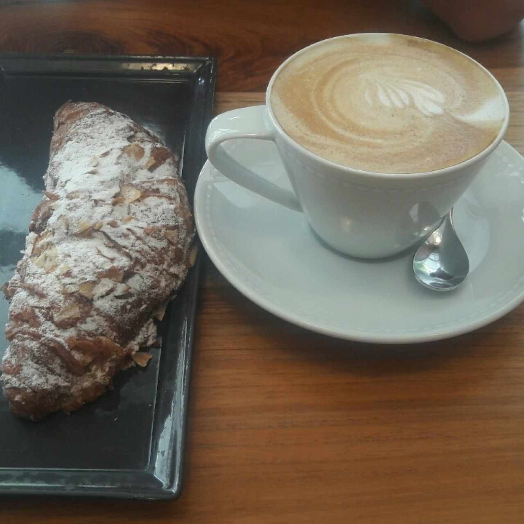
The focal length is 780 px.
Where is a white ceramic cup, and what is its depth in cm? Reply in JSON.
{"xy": [344, 188], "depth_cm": 32.1}
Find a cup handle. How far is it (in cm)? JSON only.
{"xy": [235, 169], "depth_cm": 36.3}
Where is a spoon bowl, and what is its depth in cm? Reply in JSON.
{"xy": [441, 258], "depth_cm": 35.6}
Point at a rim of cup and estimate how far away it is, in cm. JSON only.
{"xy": [374, 173], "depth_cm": 30.9}
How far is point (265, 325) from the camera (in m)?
0.357
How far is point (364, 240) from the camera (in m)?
0.351
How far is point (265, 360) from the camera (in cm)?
34.4
